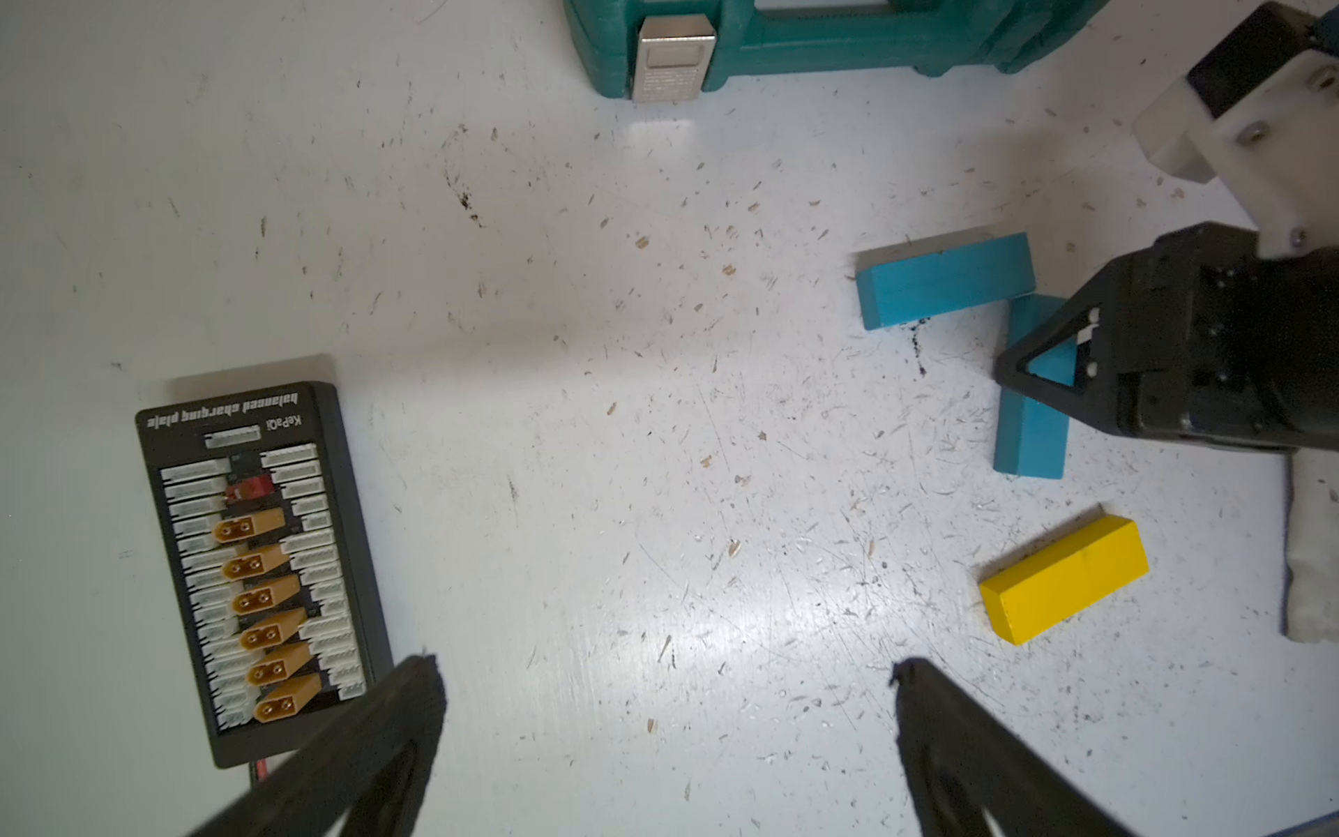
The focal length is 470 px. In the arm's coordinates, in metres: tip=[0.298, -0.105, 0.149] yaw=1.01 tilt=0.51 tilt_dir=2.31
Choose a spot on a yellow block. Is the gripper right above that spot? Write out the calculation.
Yellow block: at (1095, 562)
Spot straight below the gripper: (625, 528)
Error right in the picture: about 0.259 m
Error up in the picture: about -0.024 m
Picture right, in the arm's axes = (cos(yaw), sin(yaw)) = (cos(1.01), sin(1.01)) = (0.532, 0.847)
Picture up, in the arm's axes = (-sin(yaw), cos(yaw)) = (-0.847, 0.532)
Move = error right * picture right + error up * picture up = 0.259 * (0.532, 0.847) + (-0.024) * (-0.847, 0.532) = (0.158, 0.207) m
New position = tip + move = (0.298, -0.105) + (0.158, 0.207) = (0.456, 0.102) m
Distance to move = sqrt(0.158^2 + 0.207^2) = 0.260 m
Lined up (within 0.02 m)? 0.260 >= 0.02, so no
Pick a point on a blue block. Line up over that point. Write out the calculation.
Blue block: at (973, 274)
Spot straight below the gripper: (625, 528)
Error right in the picture: about 0.176 m
Error up in the picture: about 0.120 m
Picture right, in the arm's axes = (cos(yaw), sin(yaw)) = (cos(1.01), sin(1.01)) = (0.532, 0.847)
Picture up, in the arm's axes = (-sin(yaw), cos(yaw)) = (-0.847, 0.532)
Move = error right * picture right + error up * picture up = 0.176 * (0.532, 0.847) + 0.120 * (-0.847, 0.532) = (-0.008, 0.213) m
New position = tip + move = (0.298, -0.105) + (-0.008, 0.213) = (0.290, 0.108) m
Distance to move = sqrt((-0.008)^2 + 0.213^2) = 0.213 m
Lined up before the move (within 0.02 m)? 0.213 >= 0.02, so no
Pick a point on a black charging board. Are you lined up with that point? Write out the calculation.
Black charging board: at (230, 451)
Spot straight below the gripper: (625, 528)
Error right in the picture: about -0.165 m
Error up in the picture: about 0.038 m
Picture right, in the arm's axes = (cos(yaw), sin(yaw)) = (cos(1.01), sin(1.01)) = (0.532, 0.847)
Picture up, in the arm's axes = (-sin(yaw), cos(yaw)) = (-0.847, 0.532)
Move = error right * picture right + error up * picture up = -0.165 * (0.532, 0.847) + 0.038 * (-0.847, 0.532) = (-0.120, -0.120) m
New position = tip + move = (0.298, -0.105) + (-0.120, -0.120) = (0.178, -0.225) m
Distance to move = sqrt((-0.120)^2 + (-0.120)^2) = 0.170 m
Lined up (within 0.02 m)? 0.170 >= 0.02, so no
